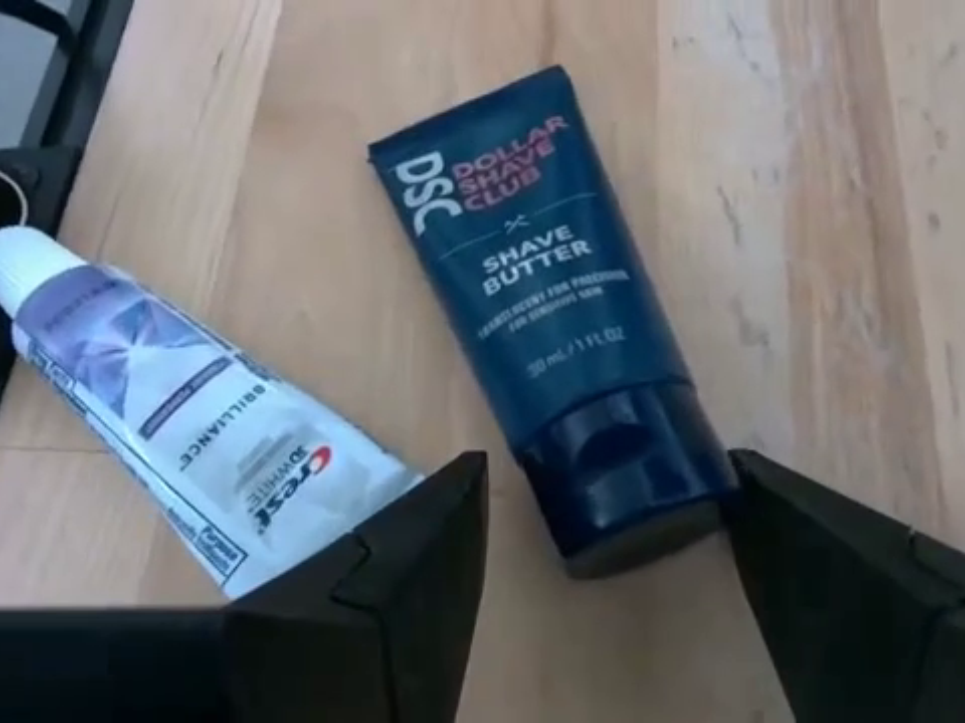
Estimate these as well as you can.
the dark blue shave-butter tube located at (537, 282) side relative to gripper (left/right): left
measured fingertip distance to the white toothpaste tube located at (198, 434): 70 mm
